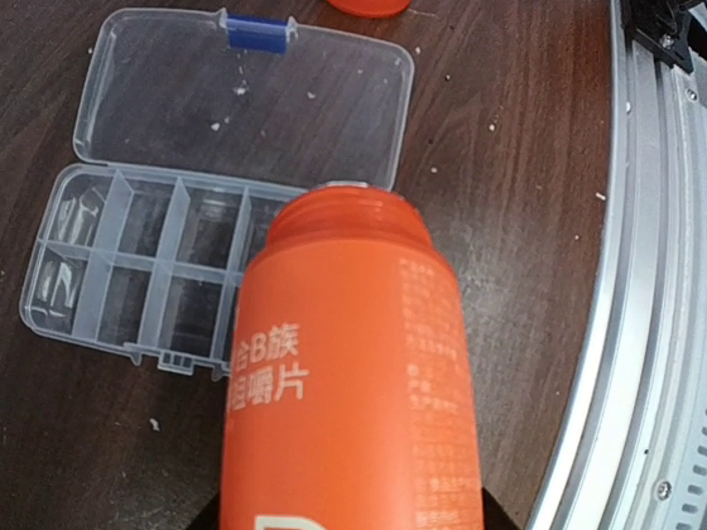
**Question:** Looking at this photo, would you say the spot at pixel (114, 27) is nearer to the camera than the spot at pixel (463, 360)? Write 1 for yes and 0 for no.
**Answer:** 0

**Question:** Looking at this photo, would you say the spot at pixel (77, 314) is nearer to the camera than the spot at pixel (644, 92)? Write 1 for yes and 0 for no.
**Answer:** 1

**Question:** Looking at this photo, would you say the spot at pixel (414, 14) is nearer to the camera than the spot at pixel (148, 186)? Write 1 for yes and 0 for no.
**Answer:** 0

